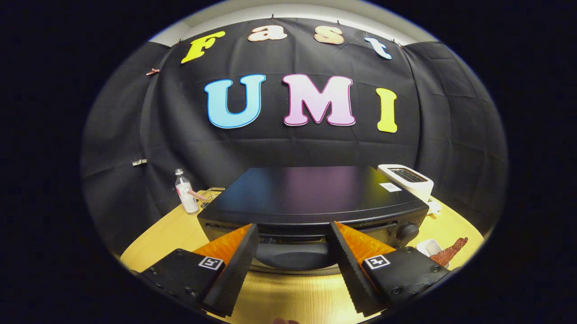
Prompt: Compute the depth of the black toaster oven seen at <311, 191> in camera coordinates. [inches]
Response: Close to 8.9 inches.

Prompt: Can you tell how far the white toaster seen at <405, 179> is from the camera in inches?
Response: 13.0 inches from the camera.

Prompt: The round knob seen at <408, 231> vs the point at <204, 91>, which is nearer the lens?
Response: The round knob seen at <408, 231> is closer to the camera.

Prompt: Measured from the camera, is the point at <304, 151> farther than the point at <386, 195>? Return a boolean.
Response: true

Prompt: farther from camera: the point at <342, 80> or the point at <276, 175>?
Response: That's the point at <342, 80>.

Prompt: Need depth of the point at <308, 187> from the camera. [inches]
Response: It's 9.5 inches away.

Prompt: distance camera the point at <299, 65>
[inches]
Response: The point at <299, 65> sits about 22.7 inches away.

